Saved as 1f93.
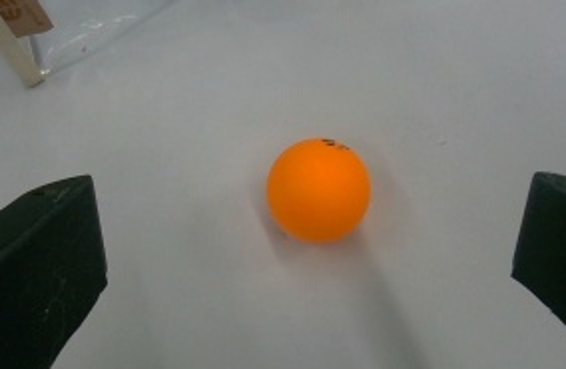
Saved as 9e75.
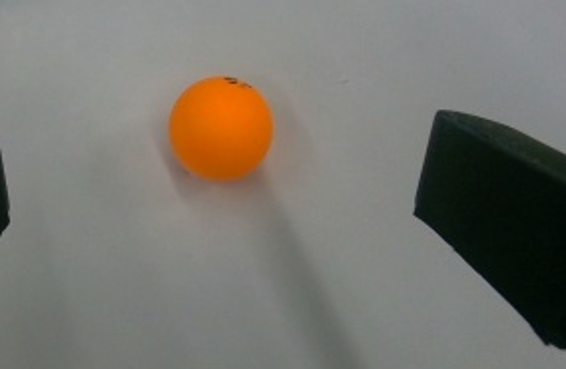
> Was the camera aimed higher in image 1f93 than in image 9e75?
Yes
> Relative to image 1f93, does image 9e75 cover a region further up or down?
Down
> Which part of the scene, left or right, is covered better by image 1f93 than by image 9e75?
Left
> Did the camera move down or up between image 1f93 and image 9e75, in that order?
Down
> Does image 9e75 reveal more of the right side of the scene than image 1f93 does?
Yes
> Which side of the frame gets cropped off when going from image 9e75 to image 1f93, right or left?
Right
